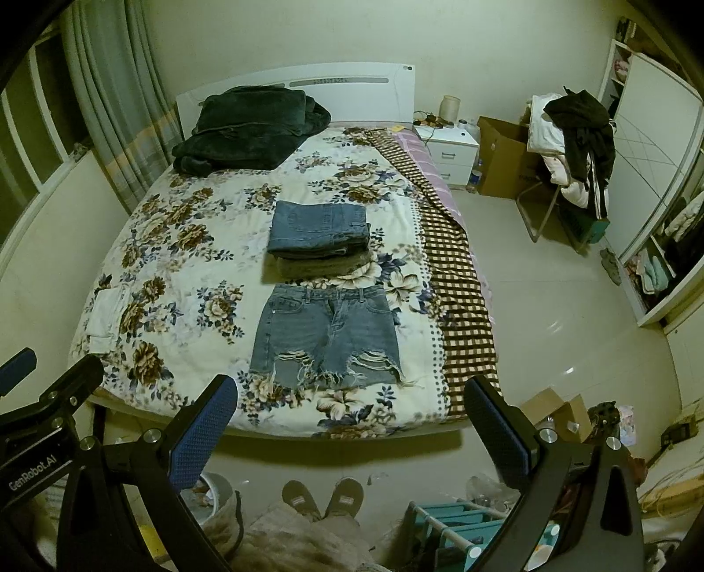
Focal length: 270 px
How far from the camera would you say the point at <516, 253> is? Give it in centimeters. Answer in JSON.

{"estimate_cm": 178.7}

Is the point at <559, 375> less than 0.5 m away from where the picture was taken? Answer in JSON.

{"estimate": false}

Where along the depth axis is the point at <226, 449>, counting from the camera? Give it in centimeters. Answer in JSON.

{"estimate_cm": 108.4}

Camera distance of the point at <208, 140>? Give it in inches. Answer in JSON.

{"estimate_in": 52.0}

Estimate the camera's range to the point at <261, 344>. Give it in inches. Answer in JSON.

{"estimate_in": 34.2}

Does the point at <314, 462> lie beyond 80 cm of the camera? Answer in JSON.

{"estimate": true}

